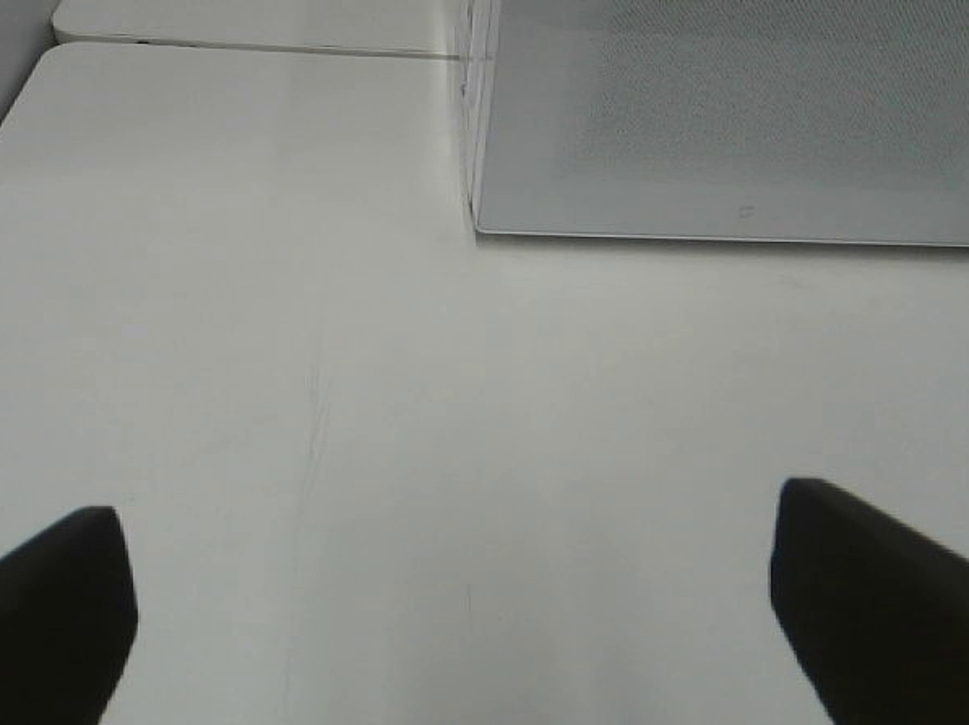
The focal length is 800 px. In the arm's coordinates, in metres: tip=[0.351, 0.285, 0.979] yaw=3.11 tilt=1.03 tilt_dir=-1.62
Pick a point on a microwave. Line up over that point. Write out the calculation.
Microwave: pixel (739, 120)
Going straight down, the gripper lands: below the picture
Offset right in the picture ≈ 0.178 m
Offset up in the picture ≈ 0.355 m
Picture right, in the arm's axes = (cos(yaw), sin(yaw)) = (cos(3.11), sin(3.11)) = (-1.000, 0.032)
Picture up, in the arm's axes = (-sin(yaw), cos(yaw)) = (-0.032, -1.000)
Move = offset right · picture right + offset up · picture up = 0.178 · (-1.000, 0.032) + 0.355 · (-0.032, -1.000) = (-0.189, -0.349) m
New position = tip + move = (0.351, 0.285) + (-0.189, -0.349) = (0.162, -0.064) m
Length of the move = √((-0.189)² + (-0.349)²) = 0.397 m
Lined up to begin with (within 0.02 m)? 0.397 ≥ 0.02, so no
